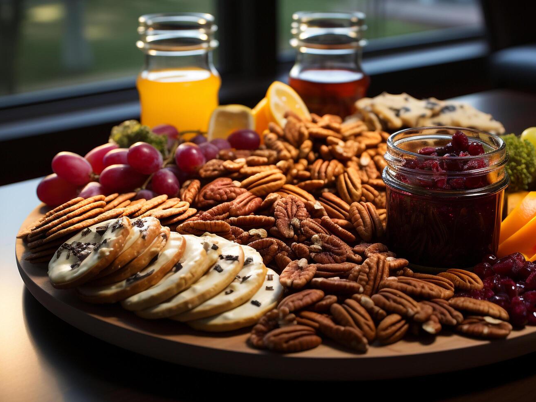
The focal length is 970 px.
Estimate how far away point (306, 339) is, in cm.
56.6
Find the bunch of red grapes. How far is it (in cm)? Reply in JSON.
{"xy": [134, 167], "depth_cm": 74.5}
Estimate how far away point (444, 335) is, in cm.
58.3
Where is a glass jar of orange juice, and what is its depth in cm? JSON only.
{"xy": [178, 70], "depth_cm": 87.3}
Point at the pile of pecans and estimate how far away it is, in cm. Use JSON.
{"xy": [327, 240], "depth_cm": 66.9}
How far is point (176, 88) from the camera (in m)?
0.860
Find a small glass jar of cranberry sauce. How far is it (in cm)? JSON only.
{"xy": [444, 196], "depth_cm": 65.8}
